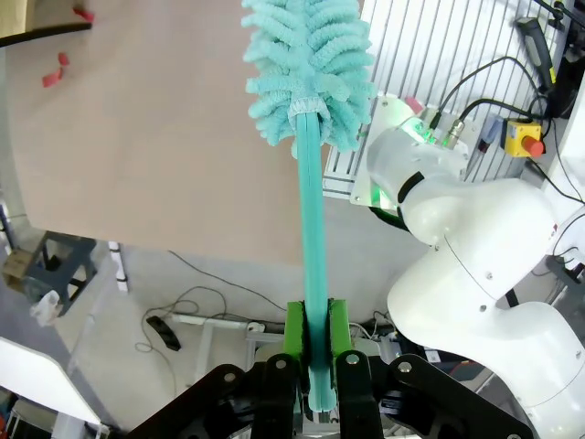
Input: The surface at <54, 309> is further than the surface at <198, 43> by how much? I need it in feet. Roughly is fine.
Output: Roughly 3 ft farther from the camera.
